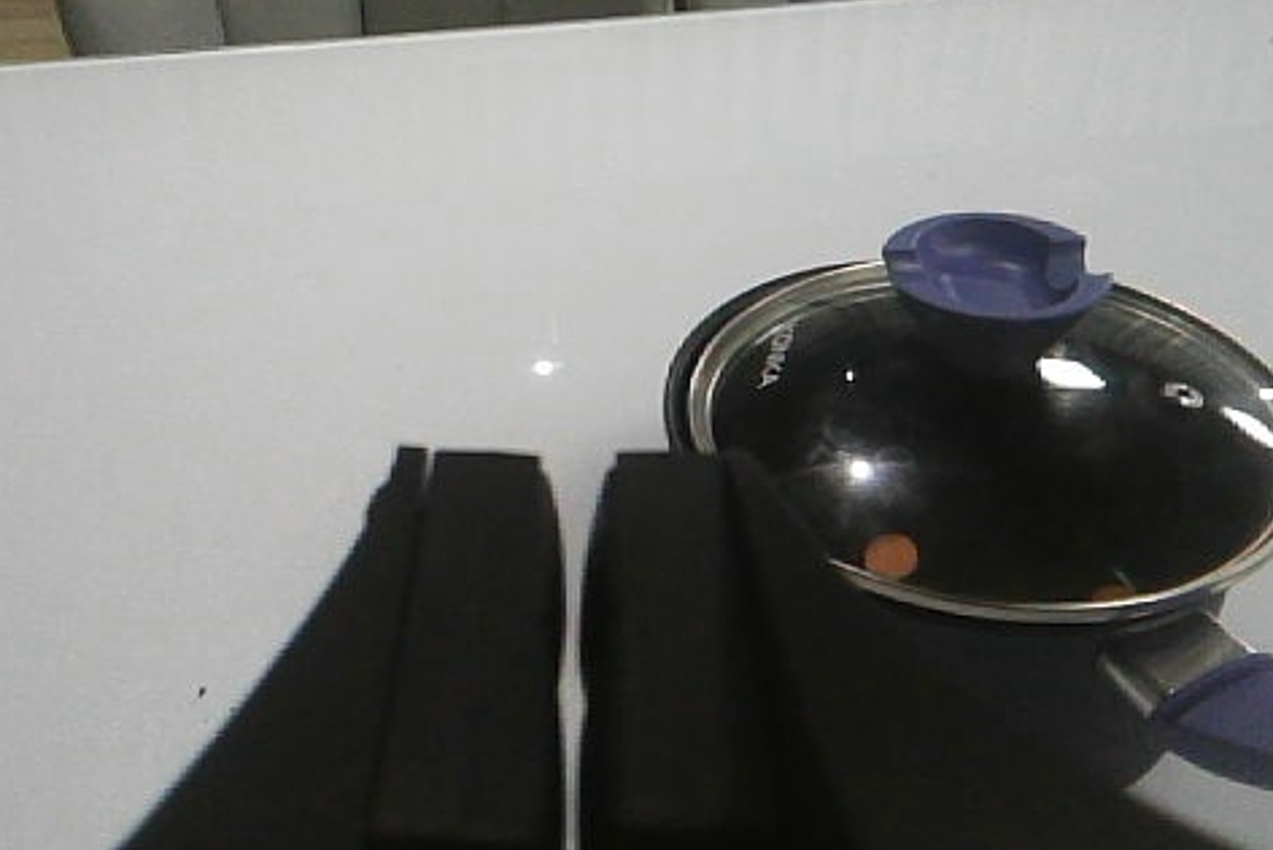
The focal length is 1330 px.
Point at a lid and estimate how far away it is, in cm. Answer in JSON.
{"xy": [1010, 438], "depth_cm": 37.0}
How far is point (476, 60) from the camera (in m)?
0.843
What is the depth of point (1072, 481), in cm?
35.7
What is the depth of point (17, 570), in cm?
46.3
